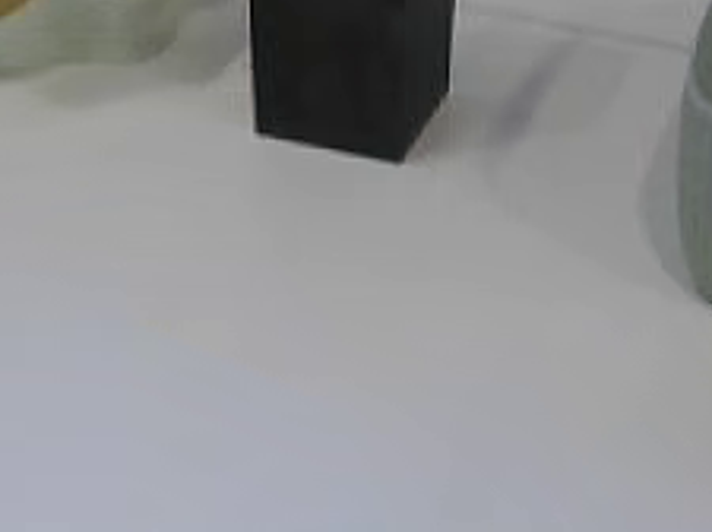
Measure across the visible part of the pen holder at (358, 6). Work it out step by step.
Physical size ≈ 8.9 cm
Edges: (251, 3), (453, 10)
Size in the image = √((453 - 251)² + (10 - 3)²) = 202 px
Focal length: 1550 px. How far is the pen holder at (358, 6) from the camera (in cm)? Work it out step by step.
Depth = focal length · physical size / size in the image = 1550 · 8.9 / 202 = 68.3 cm
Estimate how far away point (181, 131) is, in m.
0.706
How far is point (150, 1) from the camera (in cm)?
76.5
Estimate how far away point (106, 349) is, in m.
0.591
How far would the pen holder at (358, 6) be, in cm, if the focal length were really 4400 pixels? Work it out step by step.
Depth = focal length · physical size / size in the image = 4400 · 8.9 / 202 = 193.9 cm
